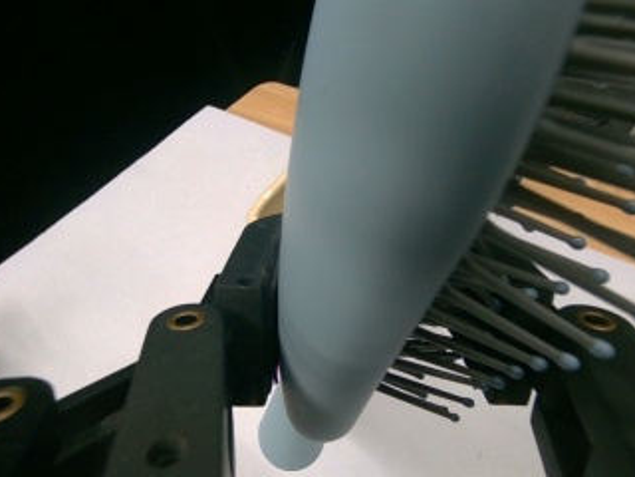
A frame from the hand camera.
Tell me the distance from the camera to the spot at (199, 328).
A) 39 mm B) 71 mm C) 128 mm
B
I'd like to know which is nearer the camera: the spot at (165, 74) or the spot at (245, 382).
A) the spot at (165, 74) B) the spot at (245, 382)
B
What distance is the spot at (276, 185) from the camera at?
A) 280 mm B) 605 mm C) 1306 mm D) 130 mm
A
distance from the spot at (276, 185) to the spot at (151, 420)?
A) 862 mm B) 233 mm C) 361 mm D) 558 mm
B
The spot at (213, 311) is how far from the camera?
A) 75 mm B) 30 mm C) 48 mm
A
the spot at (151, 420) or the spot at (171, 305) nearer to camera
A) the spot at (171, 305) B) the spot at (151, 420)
B
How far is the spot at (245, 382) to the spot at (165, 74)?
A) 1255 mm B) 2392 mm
A
